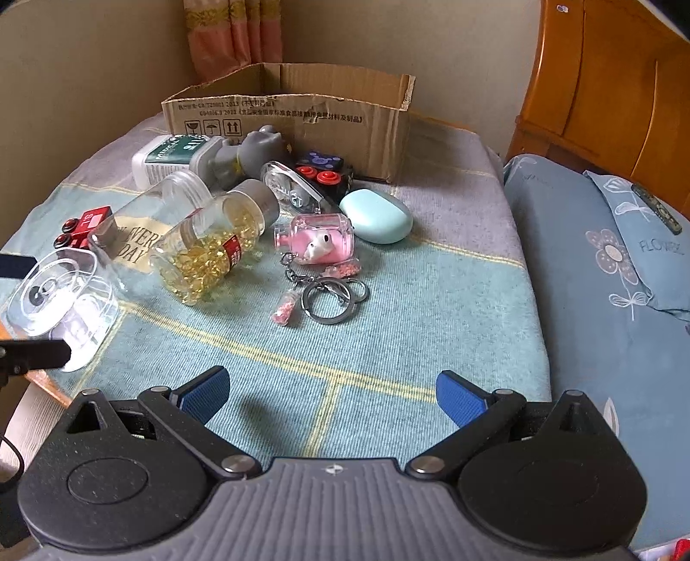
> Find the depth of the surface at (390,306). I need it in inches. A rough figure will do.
8 inches
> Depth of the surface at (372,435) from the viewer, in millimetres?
148 millimetres
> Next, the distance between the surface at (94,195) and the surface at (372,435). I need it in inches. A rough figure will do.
15 inches
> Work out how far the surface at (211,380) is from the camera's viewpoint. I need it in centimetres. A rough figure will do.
11 centimetres
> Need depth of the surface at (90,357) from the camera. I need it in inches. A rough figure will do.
6 inches
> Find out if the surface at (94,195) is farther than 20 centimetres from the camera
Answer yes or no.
yes
